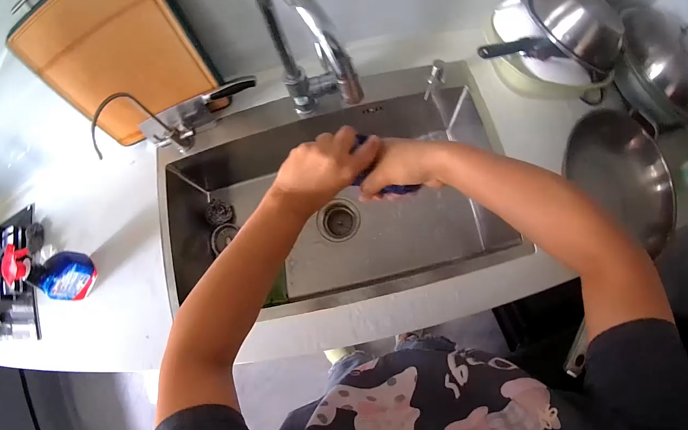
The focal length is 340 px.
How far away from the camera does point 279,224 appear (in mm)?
338

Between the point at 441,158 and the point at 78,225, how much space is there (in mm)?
877

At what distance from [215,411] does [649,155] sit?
2.772 ft

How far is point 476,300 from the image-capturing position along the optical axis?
1.802 feet

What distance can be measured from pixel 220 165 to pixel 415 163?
750 mm

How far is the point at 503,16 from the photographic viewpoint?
1.714 ft

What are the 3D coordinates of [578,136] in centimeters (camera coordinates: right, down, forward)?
(49.4, -16.9, 56.5)

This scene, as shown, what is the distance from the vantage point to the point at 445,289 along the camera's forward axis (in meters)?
0.554

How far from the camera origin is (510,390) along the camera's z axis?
223 millimetres

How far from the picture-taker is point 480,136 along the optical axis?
667 mm

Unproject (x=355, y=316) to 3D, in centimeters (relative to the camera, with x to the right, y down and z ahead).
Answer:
(1.9, 18.1, 57.6)

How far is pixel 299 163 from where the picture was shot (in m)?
0.342

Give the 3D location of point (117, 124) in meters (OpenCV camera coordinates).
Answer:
(-0.516, -0.206, 0.612)

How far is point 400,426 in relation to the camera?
28.3 cm

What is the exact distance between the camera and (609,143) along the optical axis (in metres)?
0.525

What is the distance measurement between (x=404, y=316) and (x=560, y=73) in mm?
558
